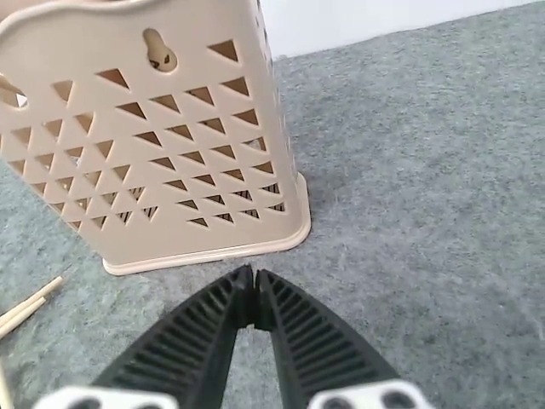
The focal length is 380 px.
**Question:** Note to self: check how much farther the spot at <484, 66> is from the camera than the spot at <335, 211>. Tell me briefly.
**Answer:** Looks like 68 mm.

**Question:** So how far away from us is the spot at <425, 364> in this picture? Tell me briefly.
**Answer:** Close to 181 mm.

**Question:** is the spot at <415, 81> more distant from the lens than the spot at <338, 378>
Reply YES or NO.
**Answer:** YES

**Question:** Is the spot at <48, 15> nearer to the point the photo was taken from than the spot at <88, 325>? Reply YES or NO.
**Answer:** YES

